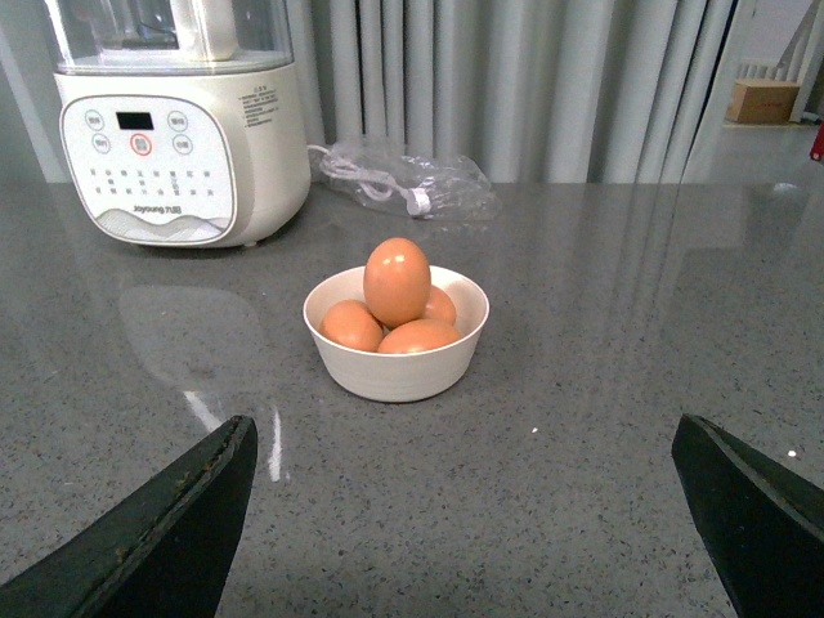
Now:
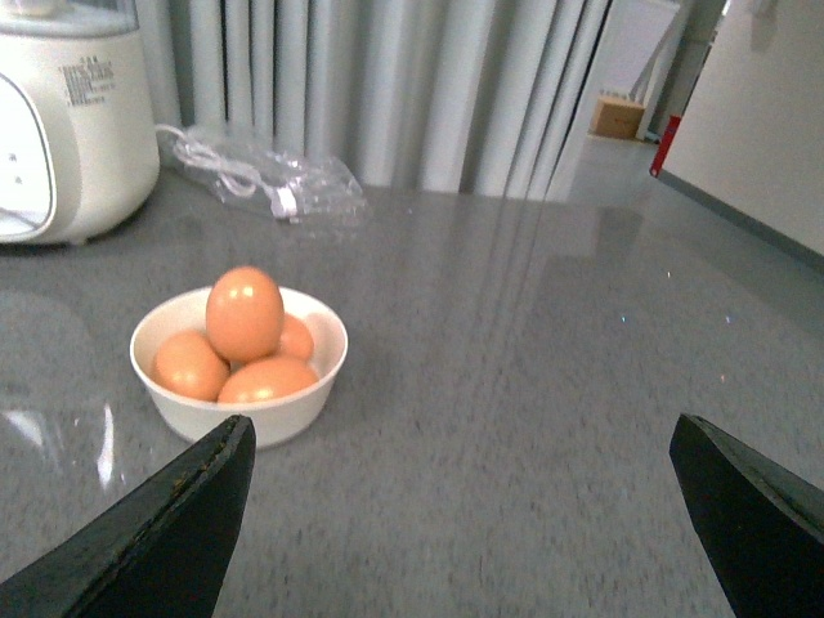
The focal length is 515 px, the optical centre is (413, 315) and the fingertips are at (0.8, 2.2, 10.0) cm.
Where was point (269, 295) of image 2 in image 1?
[418, 262]
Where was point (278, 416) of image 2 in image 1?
[431, 367]
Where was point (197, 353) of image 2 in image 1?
[357, 315]
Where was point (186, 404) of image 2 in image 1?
[352, 354]
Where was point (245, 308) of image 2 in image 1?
[397, 273]
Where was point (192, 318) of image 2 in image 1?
[351, 290]
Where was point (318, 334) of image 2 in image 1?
[460, 301]
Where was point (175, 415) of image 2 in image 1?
[341, 368]
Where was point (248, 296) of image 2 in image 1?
[400, 262]
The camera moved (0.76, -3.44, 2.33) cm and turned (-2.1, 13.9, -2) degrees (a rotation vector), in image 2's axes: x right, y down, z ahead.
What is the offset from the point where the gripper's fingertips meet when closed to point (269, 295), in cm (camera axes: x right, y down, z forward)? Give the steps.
Same point in image 1: (418, 262)
Lens distortion: small
Corrected for the turn = (418, 262) rotated by (2.1, -13.9, 2) degrees = (293, 239)
Shift in y = 239 - 295 = -56 px
Pixels from centre = 239 - 315 = -76 px
Depth = (focal length * move down - pixels from centre * move ahead) / shift = (515 * (-3.44) - (-76) * 2.33) / (-56) = (-1771.6 - (-177.08)) / (-56) = -1594.52 / (-56) = 28.5 cm
Right of the camera = (x - centre x) * depth / focal length = (269 - 413) * 28.5 / 515 = -8.0 cm
Down from the camera = (y - centre y) * depth / focal length = (295 - 315) * 28.5 / 515 = -1.1 cm
Offset = (right, down, depth) - fingertips = (-8.0, -1.1, 28.5) - (0.8, 2.2, 10.0) = (-8.8, -3.3, 18.5) cm
Would closing now pinch that exact spot? no
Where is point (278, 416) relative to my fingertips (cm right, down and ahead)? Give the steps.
Same point in image 1: (431, 367)
Lens distortion: small
Corrected for the turn = (431, 367) rotated by (2.1, -13.9, 2) degrees = (303, 347)
Shift in y = 347 - 416 = -69 px
Pixels from centre = 347 - 315 = 32 px
Depth = (focal length * move down - pixels from centre * move ahead) / shift = (515 * (-3.44) - 32 * 2.33) / (-69) = (-1771.6 - 74.56) / (-69) = -1846.16 / (-69) = 26.8 cm
Right of the camera = (x - centre x) * depth / focal length = (278 - 413) * 26.8 / 515 = -7.0 cm
Down from the camera = (y - centre y) * depth / focal length = (416 - 315) * 26.8 / 515 = 5.3 cm
Offset = (right, down, depth) - fingertips = (-7.0, 5.3, 26.8) - (0.8, 2.2, 10.0) = (-7.8, 3.1, 16.8) cm
Would closing now pinch that exact spot? no
